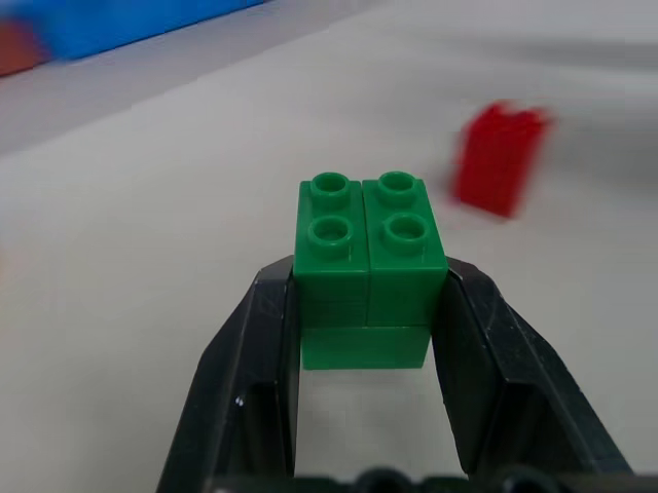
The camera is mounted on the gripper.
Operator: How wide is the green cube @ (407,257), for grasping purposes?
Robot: 1.5 cm.
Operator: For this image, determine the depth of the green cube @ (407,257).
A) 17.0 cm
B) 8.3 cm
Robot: B
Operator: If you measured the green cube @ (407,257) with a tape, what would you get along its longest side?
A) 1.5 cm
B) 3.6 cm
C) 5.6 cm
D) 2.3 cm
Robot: B
